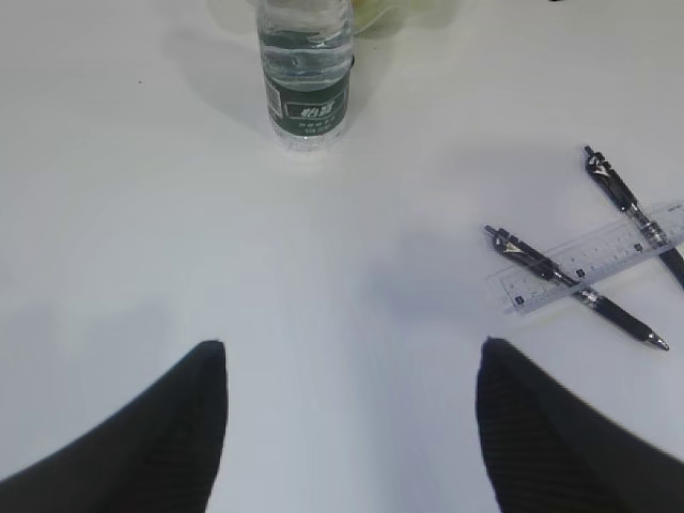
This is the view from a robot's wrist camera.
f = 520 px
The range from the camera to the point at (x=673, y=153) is 43 cm.
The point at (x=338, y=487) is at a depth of 33 cm.
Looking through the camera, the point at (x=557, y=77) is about 45 cm away.
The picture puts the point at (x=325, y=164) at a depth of 41 cm.
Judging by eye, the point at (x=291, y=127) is 38 cm from the camera.
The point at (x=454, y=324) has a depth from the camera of 37 cm.
